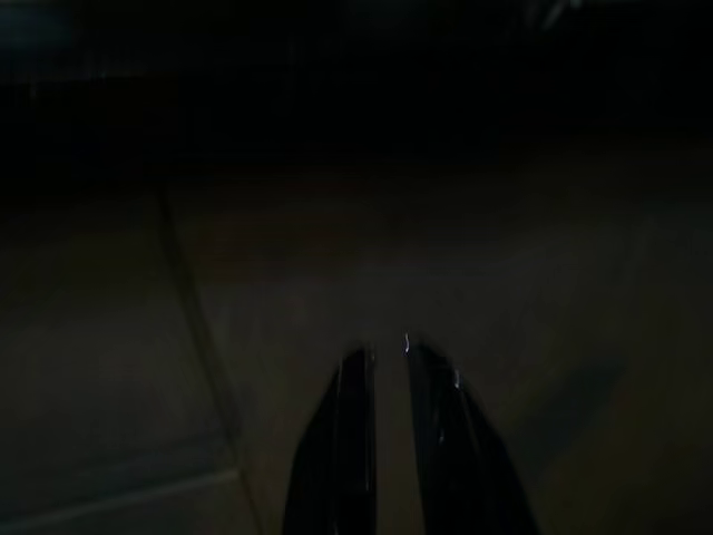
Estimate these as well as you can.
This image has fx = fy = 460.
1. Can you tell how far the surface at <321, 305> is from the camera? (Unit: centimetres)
Estimated at 24.9 cm.
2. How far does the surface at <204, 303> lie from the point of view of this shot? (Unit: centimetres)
Approximately 23.4 cm.
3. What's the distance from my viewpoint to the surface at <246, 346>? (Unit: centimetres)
It's 25.7 cm away.
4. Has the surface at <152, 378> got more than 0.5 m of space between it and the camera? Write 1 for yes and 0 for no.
0
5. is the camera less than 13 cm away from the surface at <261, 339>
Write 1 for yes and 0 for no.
0
